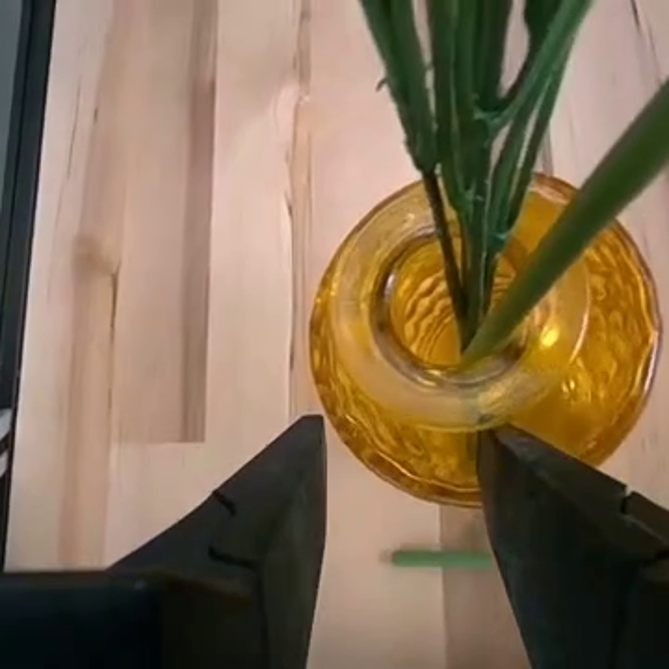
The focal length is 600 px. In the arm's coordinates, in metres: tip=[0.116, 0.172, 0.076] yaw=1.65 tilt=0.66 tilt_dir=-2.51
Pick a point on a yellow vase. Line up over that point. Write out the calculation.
Yellow vase: pixel (595, 372)
Going straight down, the gripper lands at: (415, 437)
Gap right in the picture ≈ 0.031 m
Gap up in the picture ≈ 0.012 m
Picture right, in the arm's axes = (cos(yaw), sin(yaw)) = (cos(1.65), sin(1.65)) = (-0.079, 0.997)
Picture up, in the arm's axes = (-sin(yaw), cos(yaw)) = (-0.997, -0.079)
Move = gap right × picture right + gap up × picture up = 0.031 × (-0.079, 0.997) + 0.012 × (-0.997, -0.079) = (-0.014, 0.030) m
New position = tip + move = (0.116, 0.172) + (-0.014, 0.030) = (0.102, 0.202) m
Distance to move = √((-0.014)² + 0.030²) = 0.033 m
Lined up before the move (within 0.02 m)? 0.033 ≥ 0.02, so no
